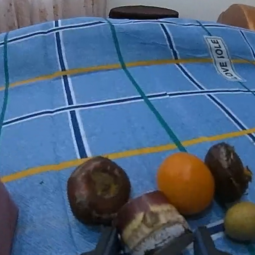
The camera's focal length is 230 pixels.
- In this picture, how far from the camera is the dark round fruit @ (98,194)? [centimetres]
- 12.0 cm
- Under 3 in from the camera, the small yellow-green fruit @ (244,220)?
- no
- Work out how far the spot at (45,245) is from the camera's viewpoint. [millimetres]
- 117 mm
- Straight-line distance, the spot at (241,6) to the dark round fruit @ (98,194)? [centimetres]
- 152.1 cm
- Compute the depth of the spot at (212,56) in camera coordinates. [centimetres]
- 32.6 cm
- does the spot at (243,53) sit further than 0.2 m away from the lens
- yes
